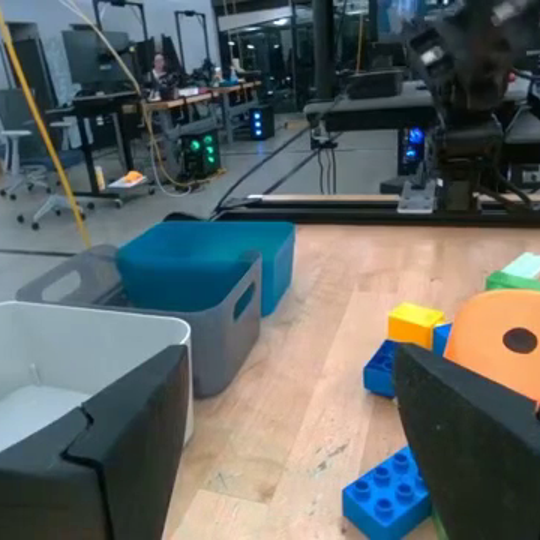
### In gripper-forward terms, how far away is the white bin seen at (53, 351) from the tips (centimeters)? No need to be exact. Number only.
26

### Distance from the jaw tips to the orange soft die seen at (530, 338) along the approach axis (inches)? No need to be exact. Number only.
6

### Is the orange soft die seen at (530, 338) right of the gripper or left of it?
right

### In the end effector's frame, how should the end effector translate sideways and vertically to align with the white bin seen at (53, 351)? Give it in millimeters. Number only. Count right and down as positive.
-169, 143

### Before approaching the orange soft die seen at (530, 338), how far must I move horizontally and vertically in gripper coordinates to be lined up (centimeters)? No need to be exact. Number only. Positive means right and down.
15, 7

